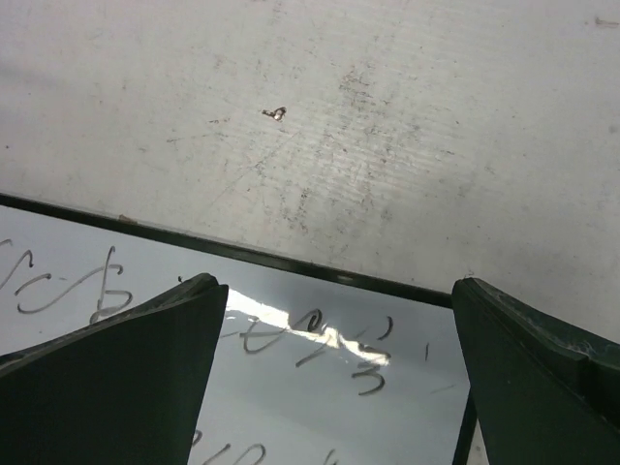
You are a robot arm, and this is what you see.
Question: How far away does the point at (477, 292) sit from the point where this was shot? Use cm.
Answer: 12.0

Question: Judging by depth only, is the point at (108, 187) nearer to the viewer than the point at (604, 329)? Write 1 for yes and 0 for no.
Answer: 0

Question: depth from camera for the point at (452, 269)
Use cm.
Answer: 17.9

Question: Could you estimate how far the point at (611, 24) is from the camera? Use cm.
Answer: 15.7

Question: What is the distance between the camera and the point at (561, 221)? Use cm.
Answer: 16.6

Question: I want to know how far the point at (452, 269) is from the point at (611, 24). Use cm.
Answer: 11.8

